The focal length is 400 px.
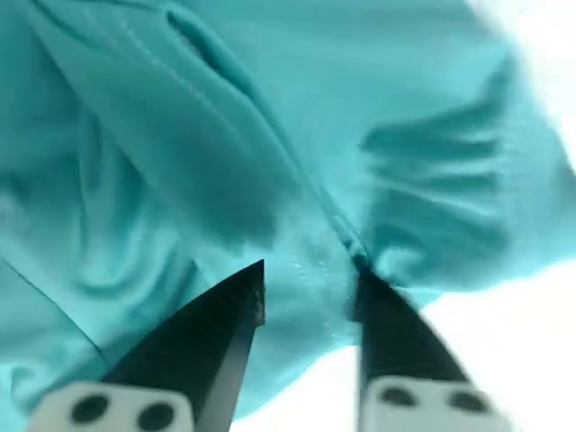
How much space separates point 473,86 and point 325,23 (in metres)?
0.049

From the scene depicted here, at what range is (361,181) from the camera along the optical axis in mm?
135

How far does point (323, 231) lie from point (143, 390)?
0.077 m

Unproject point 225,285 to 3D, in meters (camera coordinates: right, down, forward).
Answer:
(-0.021, 0.021, 0.120)

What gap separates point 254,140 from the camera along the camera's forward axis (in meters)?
0.125

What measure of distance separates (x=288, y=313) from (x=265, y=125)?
67mm

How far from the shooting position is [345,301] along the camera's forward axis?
0.146 metres

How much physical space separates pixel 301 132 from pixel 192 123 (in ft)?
0.109

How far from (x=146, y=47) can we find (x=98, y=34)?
13mm

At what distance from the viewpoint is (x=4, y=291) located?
13.3 centimetres

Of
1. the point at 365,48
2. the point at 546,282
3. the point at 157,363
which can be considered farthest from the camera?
the point at 546,282

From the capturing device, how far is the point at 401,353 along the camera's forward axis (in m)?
0.092

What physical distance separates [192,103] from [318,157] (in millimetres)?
42

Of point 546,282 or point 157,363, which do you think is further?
point 546,282

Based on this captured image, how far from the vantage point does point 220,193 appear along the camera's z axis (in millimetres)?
131

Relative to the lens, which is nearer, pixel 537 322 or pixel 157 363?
pixel 157 363

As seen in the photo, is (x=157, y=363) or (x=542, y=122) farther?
(x=542, y=122)

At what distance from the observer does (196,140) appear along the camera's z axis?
0.124 m

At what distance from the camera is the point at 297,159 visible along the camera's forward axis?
129 millimetres

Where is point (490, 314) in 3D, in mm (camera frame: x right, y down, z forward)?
(80, 40, 168)

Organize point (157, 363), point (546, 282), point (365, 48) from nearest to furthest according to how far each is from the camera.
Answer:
point (157, 363) → point (365, 48) → point (546, 282)

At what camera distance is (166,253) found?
0.448ft

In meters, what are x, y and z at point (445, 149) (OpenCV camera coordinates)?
(0.048, -0.022, 0.133)
